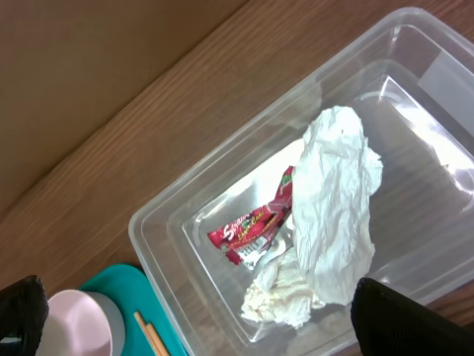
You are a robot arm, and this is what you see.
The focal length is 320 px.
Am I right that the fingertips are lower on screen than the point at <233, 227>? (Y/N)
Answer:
Y
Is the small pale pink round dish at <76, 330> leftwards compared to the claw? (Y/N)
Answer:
Y
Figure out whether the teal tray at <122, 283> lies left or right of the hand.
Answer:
left
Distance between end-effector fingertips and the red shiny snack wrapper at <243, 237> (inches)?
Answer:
roughly 9.6 inches
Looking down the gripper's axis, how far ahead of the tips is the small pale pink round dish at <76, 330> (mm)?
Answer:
roughly 207 millimetres
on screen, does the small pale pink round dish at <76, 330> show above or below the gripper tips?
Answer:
below
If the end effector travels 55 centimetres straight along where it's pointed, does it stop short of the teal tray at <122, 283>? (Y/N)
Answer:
N
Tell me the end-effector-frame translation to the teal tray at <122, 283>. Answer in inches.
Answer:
left: 4.0 inches / down: 9.3 inches / forward: 10.1 inches
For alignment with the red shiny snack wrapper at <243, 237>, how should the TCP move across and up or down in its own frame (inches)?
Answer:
right: 1.8 inches / down: 4.9 inches
